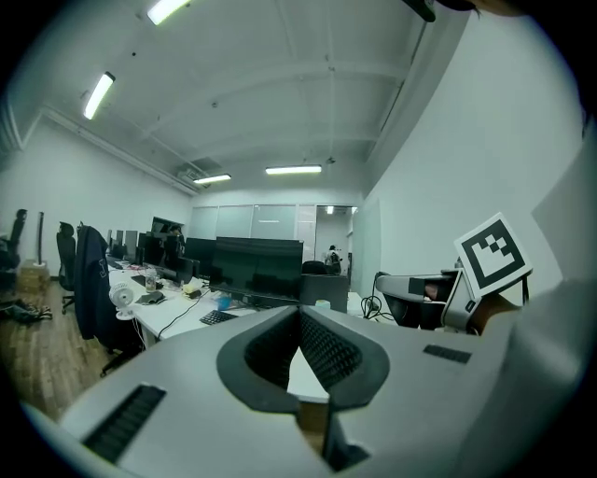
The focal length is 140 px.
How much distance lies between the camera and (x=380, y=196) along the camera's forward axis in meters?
2.582

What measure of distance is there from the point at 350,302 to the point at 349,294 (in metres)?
0.303

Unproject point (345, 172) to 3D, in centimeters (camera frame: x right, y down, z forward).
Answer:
(141.2, -200.2, 393.5)

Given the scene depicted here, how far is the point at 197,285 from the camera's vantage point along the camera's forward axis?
108.4cm

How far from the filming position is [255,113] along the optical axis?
2.371m

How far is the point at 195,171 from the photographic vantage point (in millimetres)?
3792

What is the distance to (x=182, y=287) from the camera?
111.4 centimetres

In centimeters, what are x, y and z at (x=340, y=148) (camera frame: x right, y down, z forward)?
(120.5, -257.1, 357.6)

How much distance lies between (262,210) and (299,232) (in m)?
1.346

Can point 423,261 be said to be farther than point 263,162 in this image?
No

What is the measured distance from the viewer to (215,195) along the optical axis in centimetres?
449.4

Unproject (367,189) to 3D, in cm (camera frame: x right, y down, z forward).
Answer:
(200.8, -145.3, 380.8)

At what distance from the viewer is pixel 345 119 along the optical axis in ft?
8.113

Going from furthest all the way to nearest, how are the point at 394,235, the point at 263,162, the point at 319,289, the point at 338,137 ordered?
the point at 263,162 > the point at 338,137 > the point at 394,235 > the point at 319,289

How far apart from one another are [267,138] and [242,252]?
3.296 metres

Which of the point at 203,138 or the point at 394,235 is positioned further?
the point at 203,138

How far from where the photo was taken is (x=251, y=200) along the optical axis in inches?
166.99

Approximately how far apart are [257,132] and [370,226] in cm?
354.6

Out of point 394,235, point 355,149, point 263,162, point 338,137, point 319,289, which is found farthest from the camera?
point 263,162

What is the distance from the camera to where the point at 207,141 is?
10.103 ft

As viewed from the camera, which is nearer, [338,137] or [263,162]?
[338,137]

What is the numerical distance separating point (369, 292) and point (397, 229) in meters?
1.600

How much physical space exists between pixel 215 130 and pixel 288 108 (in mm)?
1948
